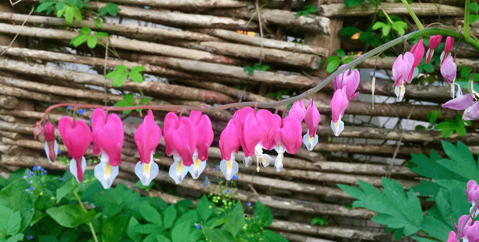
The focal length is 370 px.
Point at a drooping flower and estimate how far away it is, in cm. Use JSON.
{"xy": [107, 147], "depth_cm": 18.9}
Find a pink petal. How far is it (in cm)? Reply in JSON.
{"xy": [147, 137], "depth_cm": 19.1}
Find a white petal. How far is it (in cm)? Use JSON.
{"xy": [106, 173], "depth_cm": 19.3}
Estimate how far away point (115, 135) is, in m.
0.189
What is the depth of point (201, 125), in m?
0.199
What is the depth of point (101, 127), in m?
0.189
